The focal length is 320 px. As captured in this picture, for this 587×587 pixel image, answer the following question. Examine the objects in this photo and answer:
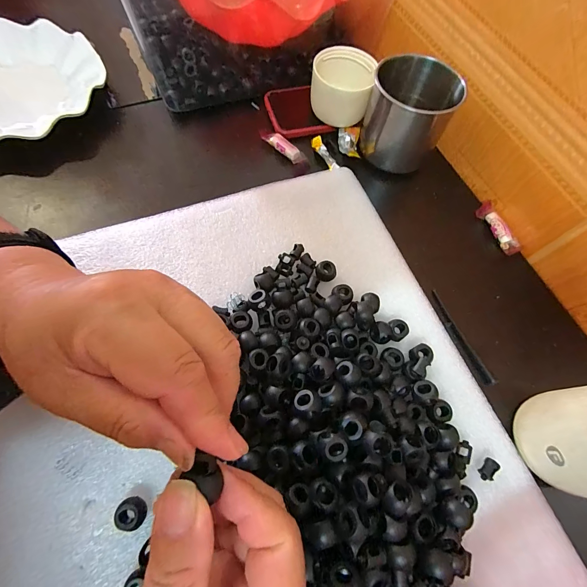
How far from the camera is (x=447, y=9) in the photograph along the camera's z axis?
0.317 m

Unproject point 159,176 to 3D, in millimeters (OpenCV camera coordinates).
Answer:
(-135, -118, 320)

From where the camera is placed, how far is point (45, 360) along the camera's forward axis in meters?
0.119

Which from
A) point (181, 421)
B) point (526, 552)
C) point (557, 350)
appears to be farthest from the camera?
point (557, 350)

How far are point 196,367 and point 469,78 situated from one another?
0.375 meters

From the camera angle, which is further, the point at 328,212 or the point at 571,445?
the point at 328,212

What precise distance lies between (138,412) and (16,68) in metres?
0.447

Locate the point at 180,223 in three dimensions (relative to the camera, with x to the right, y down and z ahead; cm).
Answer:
(-10.2, -6.3, 28.6)

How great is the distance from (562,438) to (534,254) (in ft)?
0.597

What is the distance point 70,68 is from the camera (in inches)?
13.98

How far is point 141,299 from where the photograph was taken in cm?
12.0

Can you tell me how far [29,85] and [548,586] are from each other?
0.632m

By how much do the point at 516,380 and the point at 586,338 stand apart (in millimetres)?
69

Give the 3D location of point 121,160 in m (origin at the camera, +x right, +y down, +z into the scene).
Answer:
(-0.175, -0.135, 0.322)

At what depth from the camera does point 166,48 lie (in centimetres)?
34.6

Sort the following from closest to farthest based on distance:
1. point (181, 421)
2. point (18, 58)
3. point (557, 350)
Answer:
point (181, 421)
point (557, 350)
point (18, 58)

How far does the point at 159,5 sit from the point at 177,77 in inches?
4.11

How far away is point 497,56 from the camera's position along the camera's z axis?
0.941 ft

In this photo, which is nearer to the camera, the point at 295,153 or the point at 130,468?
the point at 130,468

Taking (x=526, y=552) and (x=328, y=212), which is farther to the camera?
(x=328, y=212)

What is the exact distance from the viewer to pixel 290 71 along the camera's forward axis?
379 mm

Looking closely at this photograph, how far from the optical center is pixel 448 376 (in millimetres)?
252

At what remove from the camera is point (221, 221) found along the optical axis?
29.3 centimetres
